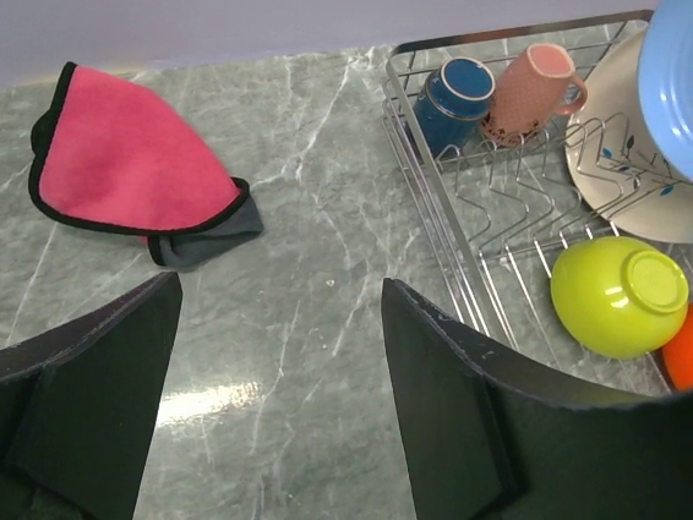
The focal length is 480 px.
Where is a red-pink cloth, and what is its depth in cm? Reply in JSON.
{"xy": [123, 164], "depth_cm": 43.5}
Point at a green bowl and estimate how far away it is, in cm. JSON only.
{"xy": [617, 290], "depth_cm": 38.9}
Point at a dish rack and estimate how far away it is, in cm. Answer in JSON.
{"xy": [501, 211], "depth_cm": 49.8}
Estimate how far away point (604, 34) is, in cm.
61.6
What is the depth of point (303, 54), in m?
0.553
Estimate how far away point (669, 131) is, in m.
0.380
